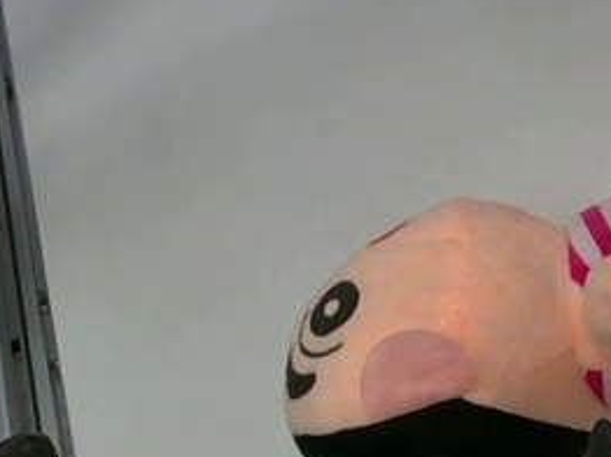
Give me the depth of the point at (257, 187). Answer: 18.5in.
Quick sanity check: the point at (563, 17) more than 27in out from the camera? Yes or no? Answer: No.
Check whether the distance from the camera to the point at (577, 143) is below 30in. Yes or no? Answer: Yes.
